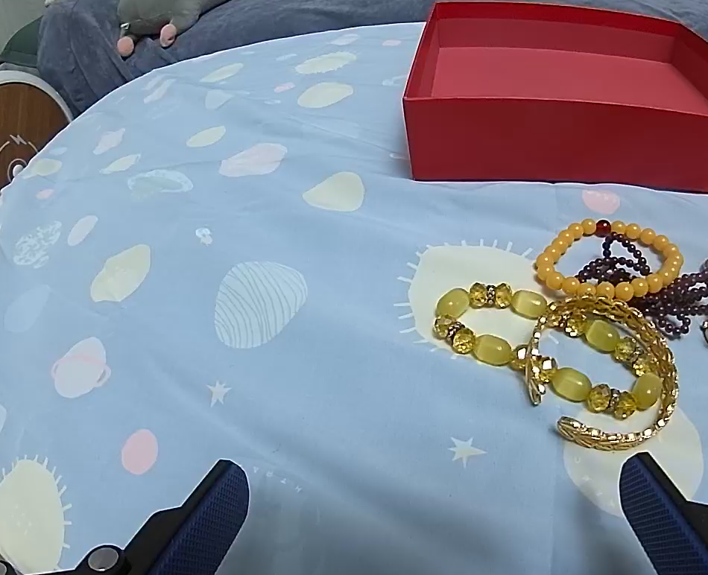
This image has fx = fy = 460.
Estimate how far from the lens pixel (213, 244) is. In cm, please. Roughly 23.7 cm.
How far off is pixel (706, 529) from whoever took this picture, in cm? 5.9 cm from the camera.
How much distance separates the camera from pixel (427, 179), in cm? Estimated at 23.8 cm.
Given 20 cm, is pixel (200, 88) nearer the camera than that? No.
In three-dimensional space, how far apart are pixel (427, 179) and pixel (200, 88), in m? About 0.329 m apart.
